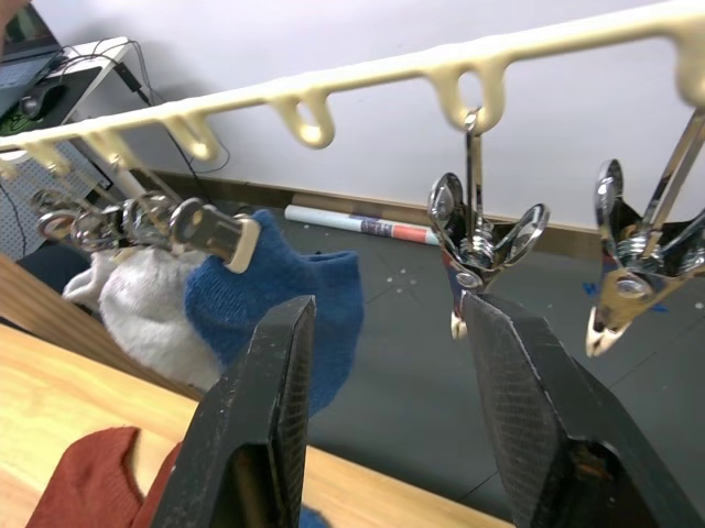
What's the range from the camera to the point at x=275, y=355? roughly 7.2 cm
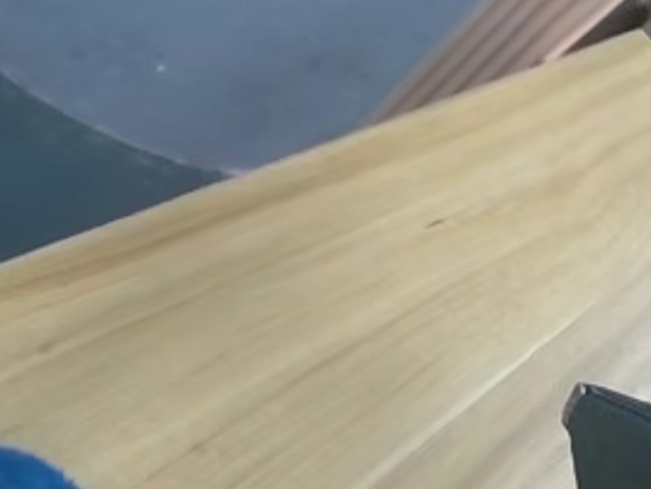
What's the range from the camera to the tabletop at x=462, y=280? roughly 36.1 cm
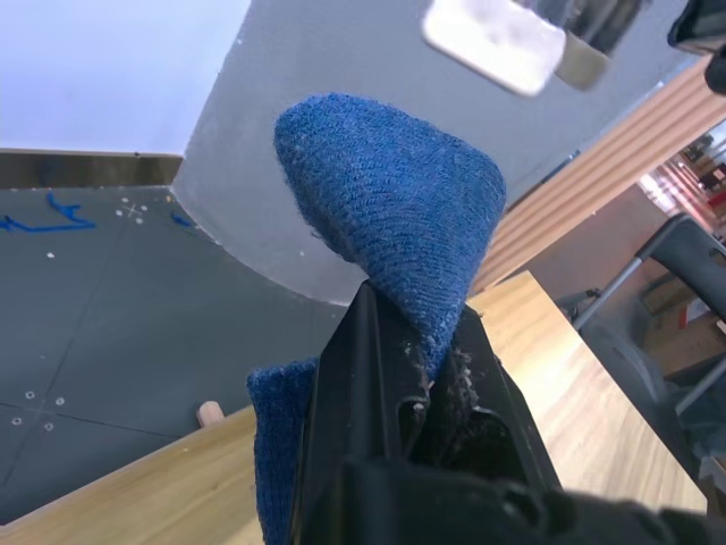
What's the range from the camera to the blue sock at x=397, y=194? roughly 8.3 cm
